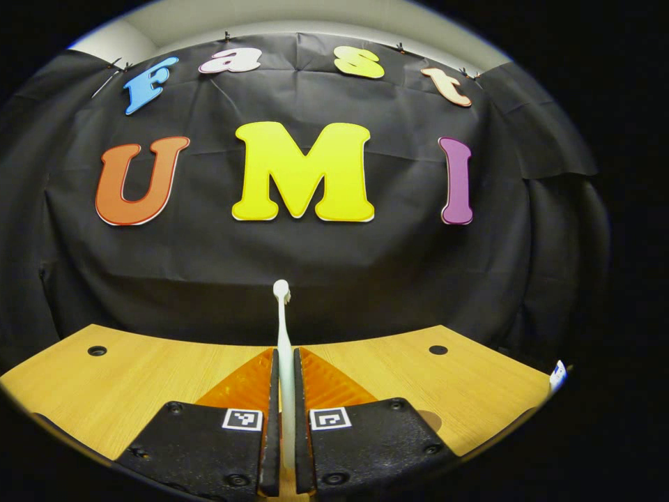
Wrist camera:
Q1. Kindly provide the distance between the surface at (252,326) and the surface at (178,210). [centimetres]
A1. ~36.9 cm

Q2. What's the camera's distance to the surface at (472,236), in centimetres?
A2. ~60.4 cm

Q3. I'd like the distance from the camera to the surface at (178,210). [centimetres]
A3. ~42.1 cm

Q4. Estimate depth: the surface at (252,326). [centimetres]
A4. ~47.8 cm

